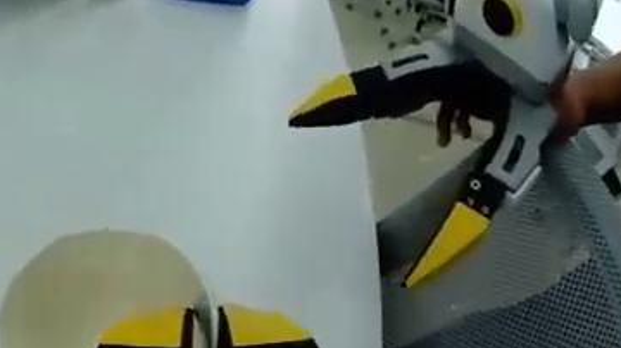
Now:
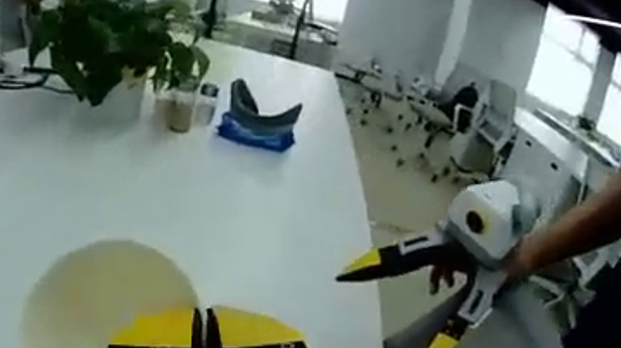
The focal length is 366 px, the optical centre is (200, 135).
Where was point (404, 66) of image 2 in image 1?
out of view
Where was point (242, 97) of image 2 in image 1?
out of view
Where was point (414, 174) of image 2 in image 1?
hidden
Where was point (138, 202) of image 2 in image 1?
[56, 66]
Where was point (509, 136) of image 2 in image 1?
hidden
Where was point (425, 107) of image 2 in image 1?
out of view
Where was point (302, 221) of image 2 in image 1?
[262, 72]
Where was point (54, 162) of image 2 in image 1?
out of view
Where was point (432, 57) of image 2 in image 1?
out of view
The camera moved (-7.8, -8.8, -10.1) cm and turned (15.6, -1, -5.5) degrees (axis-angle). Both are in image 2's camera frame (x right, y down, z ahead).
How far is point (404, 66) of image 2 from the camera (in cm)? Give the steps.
In image 1: out of view, so can't triangulate
Depth ≈ 468.7 cm
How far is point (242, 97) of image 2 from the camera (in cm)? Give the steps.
In image 1: out of view, so can't triangulate
Depth ≈ 83.8 cm
